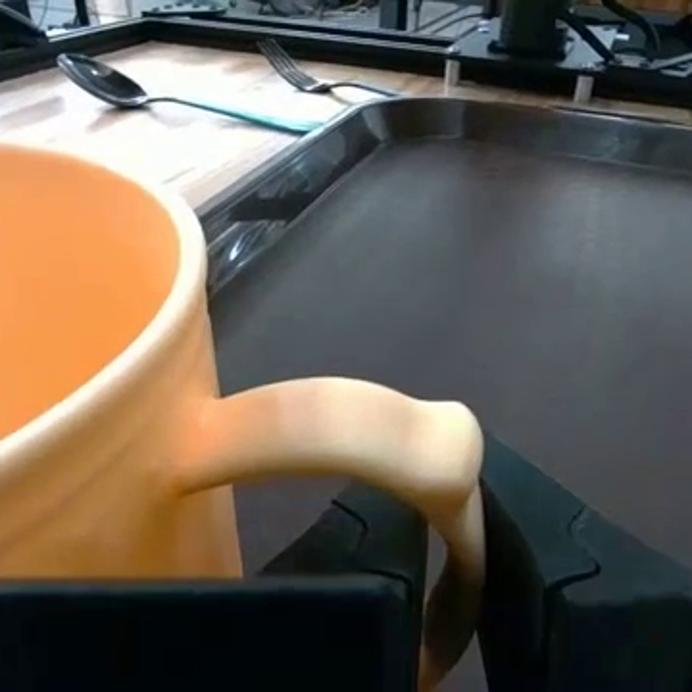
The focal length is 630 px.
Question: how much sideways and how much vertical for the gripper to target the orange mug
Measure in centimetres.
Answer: Correction is 4.0 cm left and 3.2 cm up.

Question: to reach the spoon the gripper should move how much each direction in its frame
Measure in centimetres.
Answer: It's 21.6 cm left, 9.0 cm up and 36.2 cm forward.

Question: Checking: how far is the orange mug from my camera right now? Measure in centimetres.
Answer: Roughly 4.9 cm from the viewpoint.

